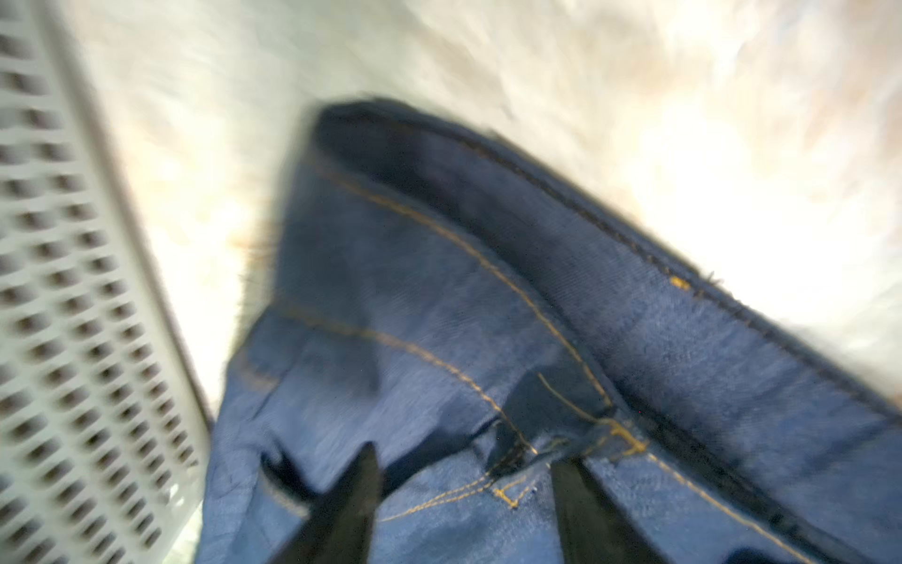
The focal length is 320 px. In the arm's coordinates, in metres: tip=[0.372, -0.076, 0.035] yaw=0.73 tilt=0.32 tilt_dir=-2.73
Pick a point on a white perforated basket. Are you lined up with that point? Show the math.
White perforated basket: at (104, 439)
Spot straight below the gripper: (476, 406)
Gap right in the image ~ -0.154 m
Gap up in the image ~ -0.027 m
Image right, in the arm's axes = (cos(yaw), sin(yaw)) = (cos(0.73), sin(0.73)) = (0.745, 0.667)
Image up, in the arm's axes = (-sin(yaw), cos(yaw)) = (-0.667, 0.745)
Move = gap right * image right + gap up * image up = -0.154 * (0.745, 0.667) + (-0.027) * (-0.667, 0.745) = (-0.097, -0.123) m
New position = tip + move = (0.372, -0.076) + (-0.097, -0.123) = (0.275, -0.199) m
Distance to move = sqrt((-0.097)**2 + (-0.123)**2) = 0.157 m
Lined up (within 0.02 m)? 0.157 >= 0.02, so no
